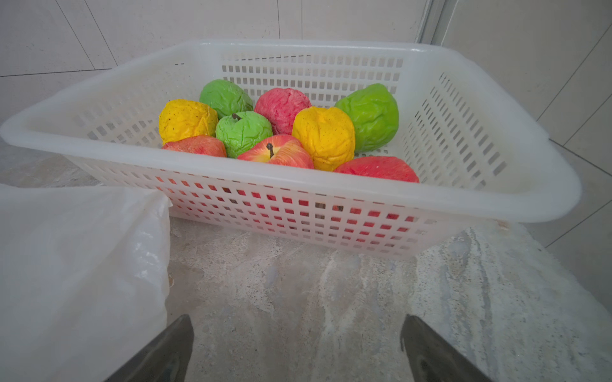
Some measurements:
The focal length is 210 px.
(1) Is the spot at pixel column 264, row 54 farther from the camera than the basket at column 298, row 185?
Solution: Yes
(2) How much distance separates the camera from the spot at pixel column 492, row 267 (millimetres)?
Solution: 186
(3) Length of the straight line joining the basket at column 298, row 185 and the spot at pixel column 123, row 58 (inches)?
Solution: 16.9
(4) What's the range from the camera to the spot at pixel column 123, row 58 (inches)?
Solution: 13.7
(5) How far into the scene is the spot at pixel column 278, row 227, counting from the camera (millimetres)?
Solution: 182
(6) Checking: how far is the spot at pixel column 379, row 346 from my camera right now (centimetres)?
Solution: 14.8
